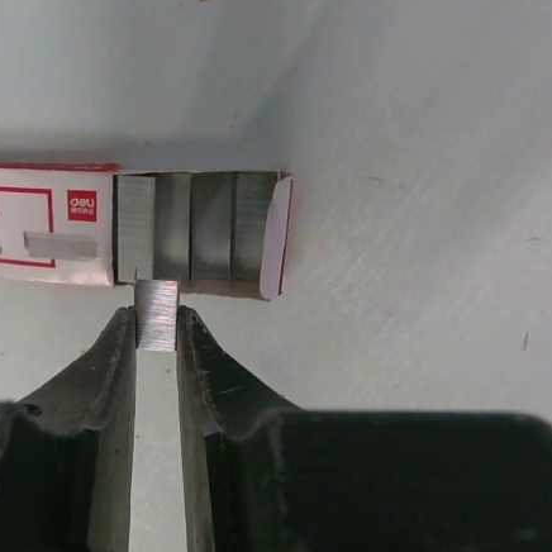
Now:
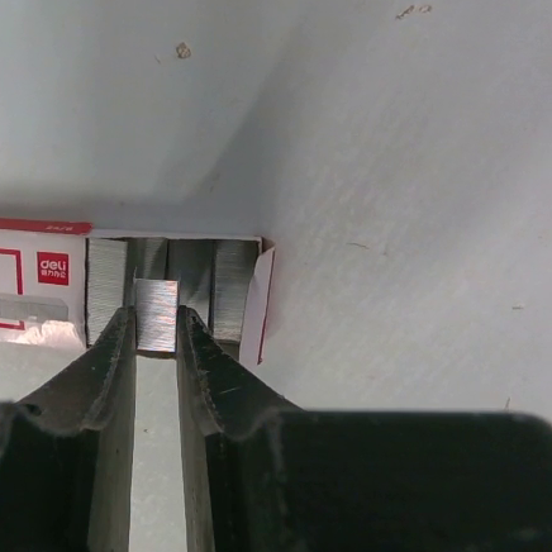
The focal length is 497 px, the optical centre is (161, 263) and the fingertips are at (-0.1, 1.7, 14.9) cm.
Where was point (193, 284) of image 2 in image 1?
[215, 216]
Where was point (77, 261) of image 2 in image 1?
[105, 197]
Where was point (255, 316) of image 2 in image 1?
[274, 252]
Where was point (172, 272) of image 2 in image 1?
[196, 206]
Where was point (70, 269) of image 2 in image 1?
[98, 205]
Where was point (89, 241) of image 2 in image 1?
[117, 178]
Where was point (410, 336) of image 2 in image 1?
[427, 270]
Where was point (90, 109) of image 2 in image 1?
[117, 53]
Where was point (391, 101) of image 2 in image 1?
[405, 35]
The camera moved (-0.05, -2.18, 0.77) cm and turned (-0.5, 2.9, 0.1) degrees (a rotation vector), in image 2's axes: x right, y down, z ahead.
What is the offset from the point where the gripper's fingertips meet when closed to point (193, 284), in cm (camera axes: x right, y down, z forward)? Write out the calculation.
In image 1: (215, 216)
Lens distortion: small
Corrected for the turn = (215, 216) rotated by (0.5, -2.9, -0.1) degrees = (190, 212)
Shift in y = 212 - 284 = -72 px
Pixels from centre = 212 - 263 = -51 px
Depth = (focal length × move down - pixels from centre × move ahead) / shift = (497 × (-2.18) - (-51) × 0.77) / (-72) = (-1083.46 - (-39.27)) / (-72) = -1044.19 / (-72) = 14.5 cm
Right of the camera = (x - centre x) × depth / focal length = (193 - 161) × 14.5 / 497 = 0.9 cm
Down from the camera = (y - centre y) × depth / focal length = (284 - 263) × 14.5 / 497 = 0.6 cm
From the fingertips = (right, down, depth) - fingertips = (0.9, 0.6, 14.5) - (-0.1, 1.7, 14.9) = (1.0, -1.1, -0.4) cm
Would closing now pinch that exact spot? maybe
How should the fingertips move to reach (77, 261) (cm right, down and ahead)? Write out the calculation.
In image 1: (105, 197)
Lens distortion: small
Corrected for the turn = (105, 197) rotated by (0.5, -2.9, -0.1) degrees = (79, 192)
Shift in y = 192 - 261 = -69 px
Pixels from centre = 192 - 263 = -71 px
Depth = (focal length × move down - pixels from centre × move ahead) / shift = (497 × (-2.18) - (-71) × 0.77) / (-69) = (-1083.46 - (-54.67)) / (-69) = -1028.79 / (-69) = 14.9 cm
Right of the camera = (x - centre x) × depth / focal length = (77 - 161) × 14.9 / 497 = -2.5 cm
Down from the camera = (y - centre y) × depth / focal length = (261 - 263) × 14.9 / 497 = -0.1 cm
From the fingertips = (right, down, depth) - fingertips = (-2.5, -0.1, 14.9) - (-0.1, 1.7, 14.9) = (-2.4, -1.8, 0.0) cm
Would closing now pinch that exact spot? maybe
